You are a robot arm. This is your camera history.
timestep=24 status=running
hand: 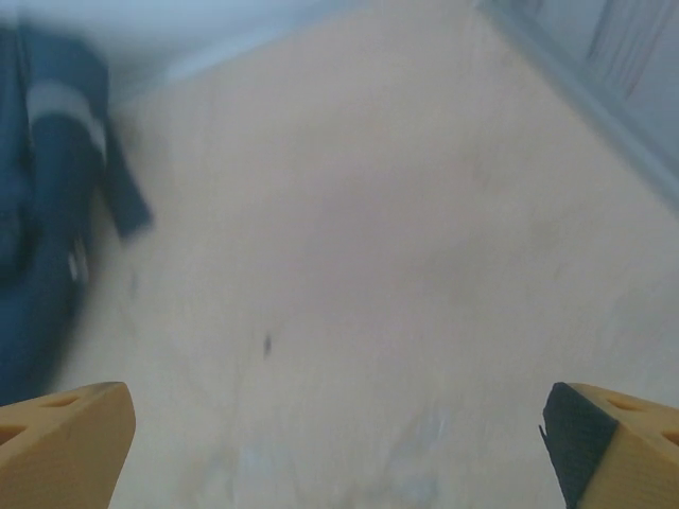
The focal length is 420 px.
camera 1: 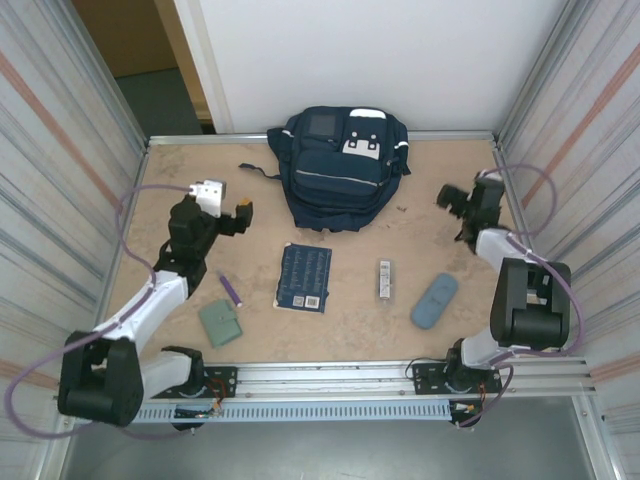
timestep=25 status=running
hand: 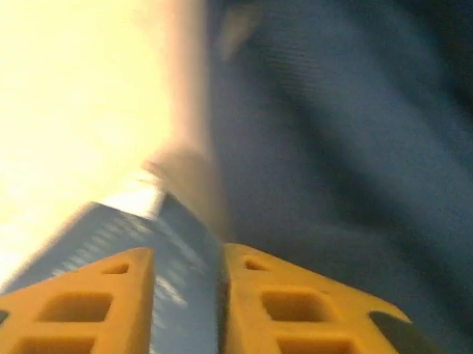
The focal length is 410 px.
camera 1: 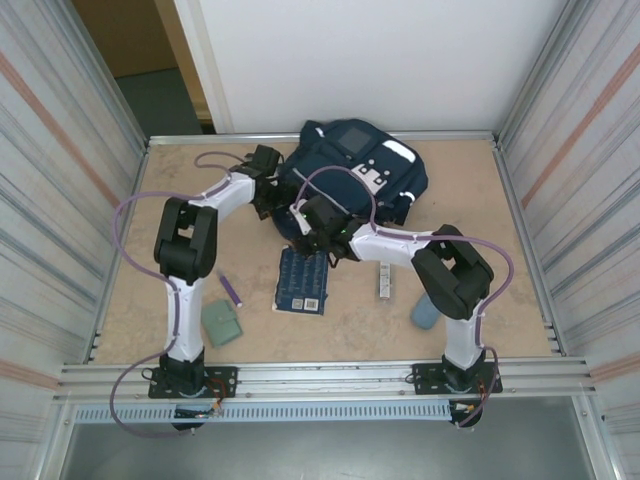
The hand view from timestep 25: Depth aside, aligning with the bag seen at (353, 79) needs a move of 6.2 cm to the right and 1.7 cm up.
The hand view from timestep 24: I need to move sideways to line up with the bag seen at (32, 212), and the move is 17.0 cm to the left.
